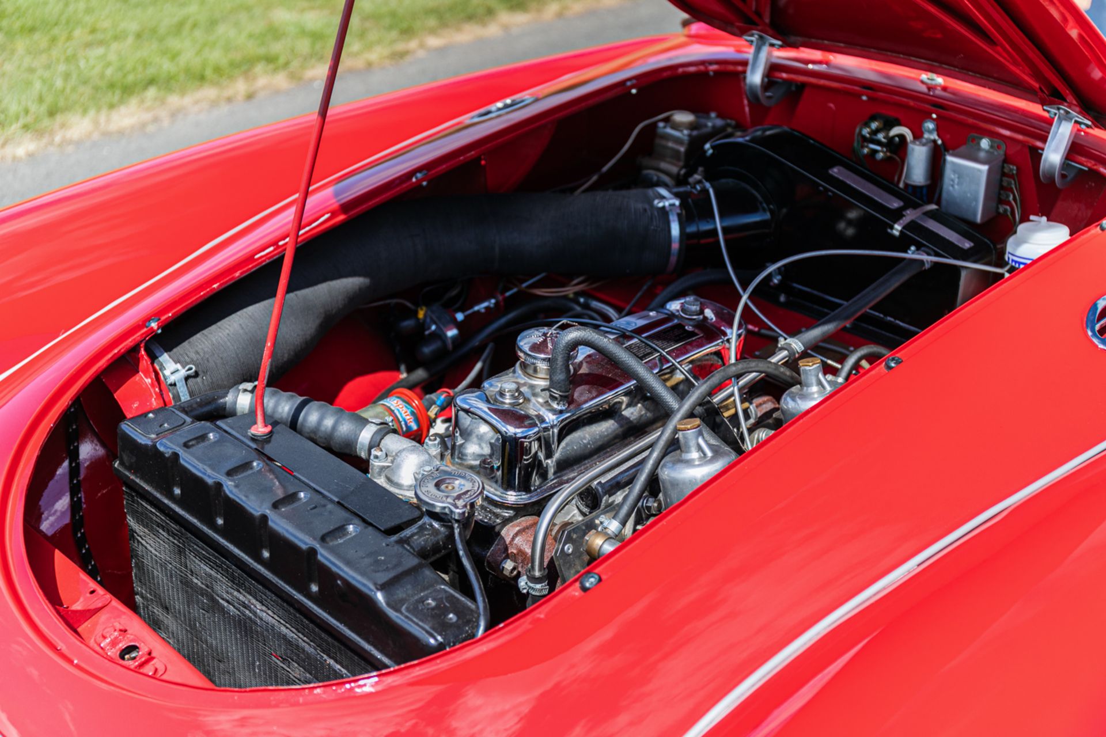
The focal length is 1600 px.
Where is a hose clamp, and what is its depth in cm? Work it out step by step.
Pixel: (673, 223)
Edge pixels: (666, 189), (675, 269)
Apparent size = sqrt((675 - 666)**2 + (269 - 189)**2) = 81 px
Physical size ~ 9.8 cm
Distance from the camera = focal length * physical size / apparent size = 1600 * 9.8 / 81 = 193.6 cm
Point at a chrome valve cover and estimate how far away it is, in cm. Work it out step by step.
Pixel: (593, 411)
Edge pixels: (460, 466), (733, 314)
Apparent size = sqrt((733 - 460)**2 + (466 - 314)**2) = 312 px
Physical size ~ 30.7 cm
Distance from the camera = focal length * physical size / apparent size = 1600 * 30.7 / 312 = 157.4 cm
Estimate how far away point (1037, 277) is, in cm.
153.5
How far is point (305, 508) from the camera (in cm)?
142.5
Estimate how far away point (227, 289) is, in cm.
171.9
